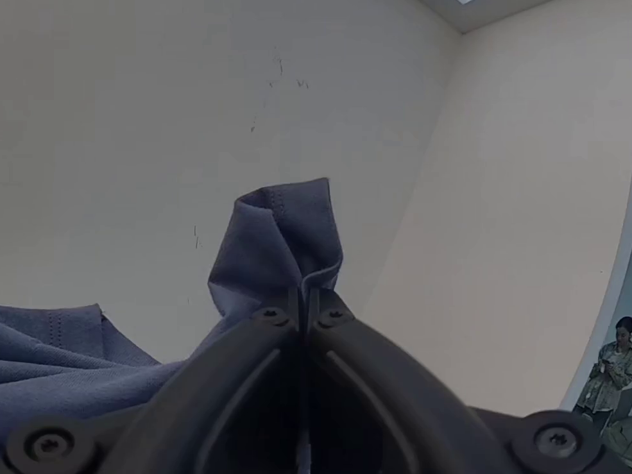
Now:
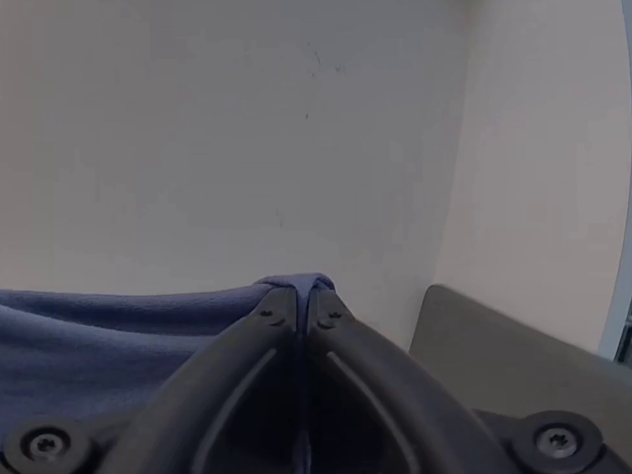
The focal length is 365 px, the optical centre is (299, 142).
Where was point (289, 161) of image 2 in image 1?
[221, 177]
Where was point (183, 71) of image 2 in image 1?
[126, 44]
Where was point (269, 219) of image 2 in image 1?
[184, 237]
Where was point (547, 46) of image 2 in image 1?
[540, 121]
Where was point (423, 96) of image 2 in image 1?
[387, 138]
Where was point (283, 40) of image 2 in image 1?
[249, 38]
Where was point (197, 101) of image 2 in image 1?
[133, 83]
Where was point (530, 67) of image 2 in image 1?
[515, 138]
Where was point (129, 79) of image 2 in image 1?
[64, 38]
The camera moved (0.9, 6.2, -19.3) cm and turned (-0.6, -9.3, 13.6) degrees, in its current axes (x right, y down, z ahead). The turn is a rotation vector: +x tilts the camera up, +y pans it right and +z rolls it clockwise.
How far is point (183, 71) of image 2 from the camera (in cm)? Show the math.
Match in image 1: (126, 44)
Lens distortion: too large to triangulate
Depth ≈ 131.8 cm
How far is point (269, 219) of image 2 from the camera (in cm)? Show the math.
Match in image 1: (184, 237)
Lens distortion: too large to triangulate
Depth ≈ 131.7 cm
